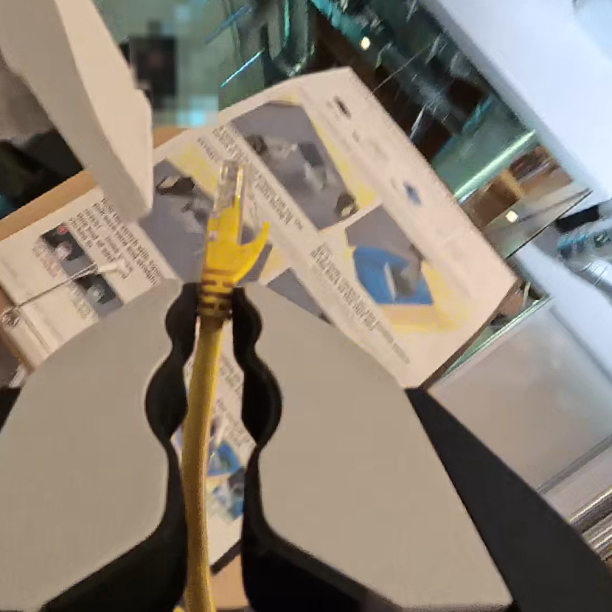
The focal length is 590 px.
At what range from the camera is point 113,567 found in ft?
0.212

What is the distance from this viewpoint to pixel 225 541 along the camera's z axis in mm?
414

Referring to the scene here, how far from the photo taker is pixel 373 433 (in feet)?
0.291

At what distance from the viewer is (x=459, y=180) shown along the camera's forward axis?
515.2cm

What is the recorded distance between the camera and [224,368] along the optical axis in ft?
1.478
